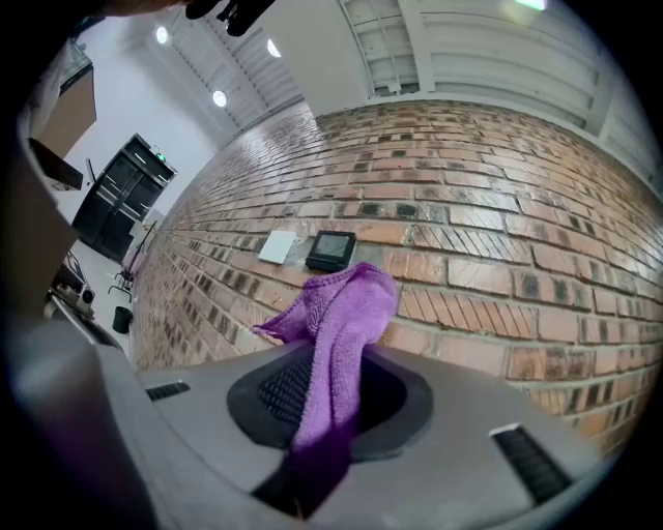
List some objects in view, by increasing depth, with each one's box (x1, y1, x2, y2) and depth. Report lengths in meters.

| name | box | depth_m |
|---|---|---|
| black wall control panel | [306, 231, 356, 272] | 0.309 |
| white wall plate | [259, 231, 296, 264] | 0.386 |

